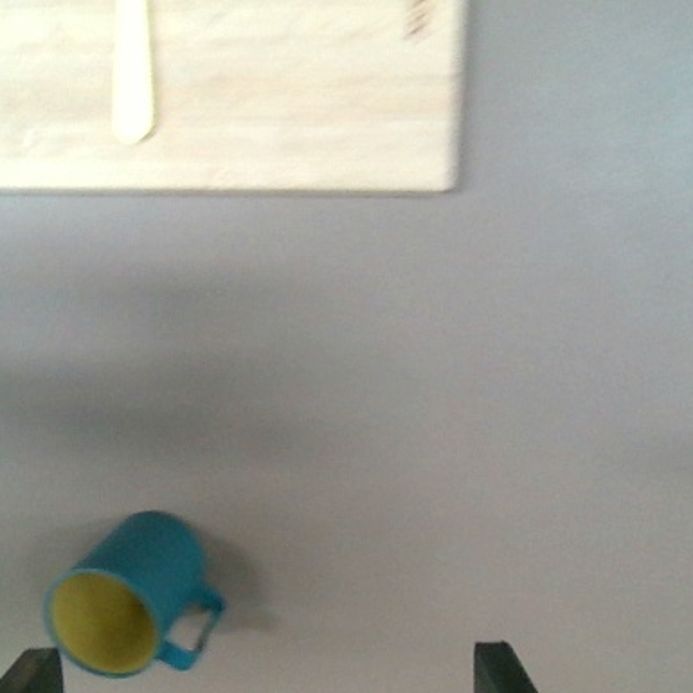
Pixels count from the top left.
Operator question: is the teal cup at (112, 609) on the right of the gripper?
Answer: No.
Quick sanity check: is the board at (305, 78) closer than 83cm to the end effector tips?
Answer: Yes.
Forward gap along the approach axis between gripper tips and the teal cup at (112, 609) in cm?
Answer: 32.8cm.
